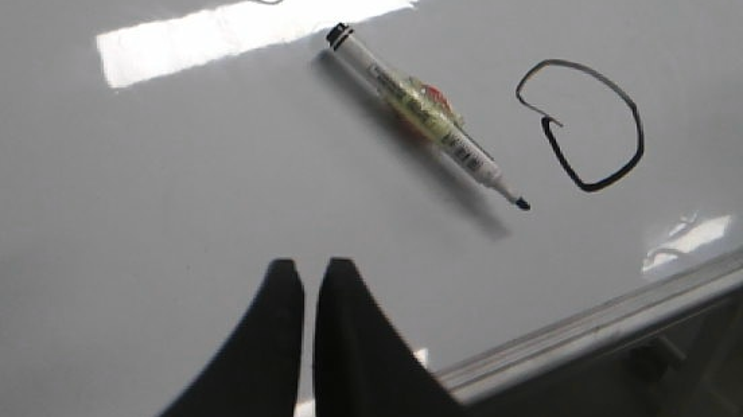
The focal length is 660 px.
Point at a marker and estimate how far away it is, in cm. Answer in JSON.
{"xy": [415, 101], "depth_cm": 34.1}
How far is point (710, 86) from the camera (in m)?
0.428
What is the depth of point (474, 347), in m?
0.337
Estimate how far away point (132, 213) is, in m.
0.313
